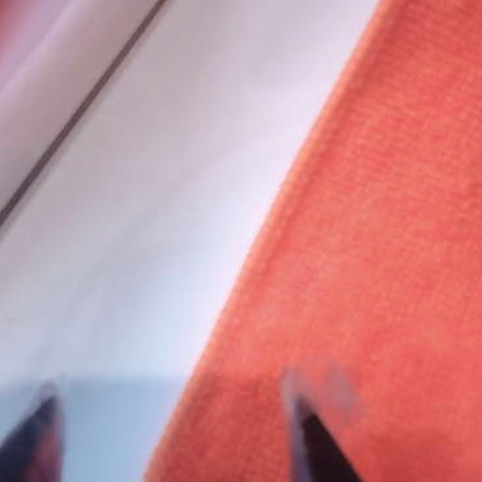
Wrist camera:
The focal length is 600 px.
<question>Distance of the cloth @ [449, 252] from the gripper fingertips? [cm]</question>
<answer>Something like 7.7 cm.</answer>
